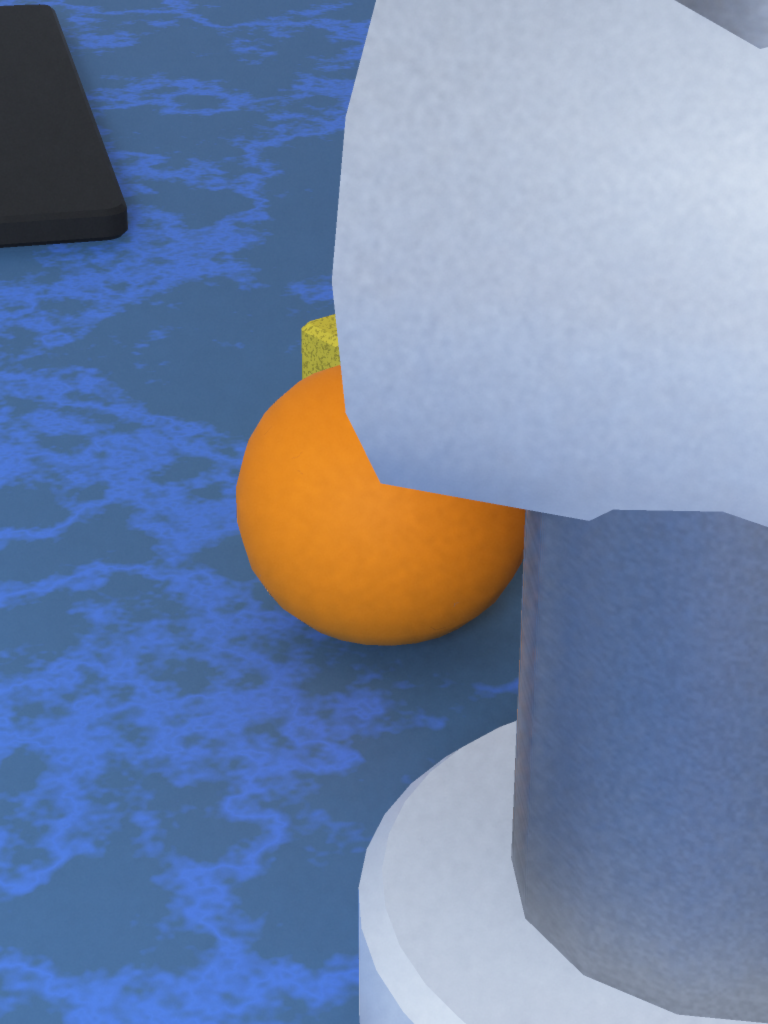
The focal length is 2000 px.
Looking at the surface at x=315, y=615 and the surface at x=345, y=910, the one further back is the surface at x=315, y=615.
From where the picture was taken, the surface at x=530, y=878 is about 0.328m away.
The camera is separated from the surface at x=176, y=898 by 0.393m.
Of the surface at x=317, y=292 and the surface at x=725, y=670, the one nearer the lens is the surface at x=725, y=670.
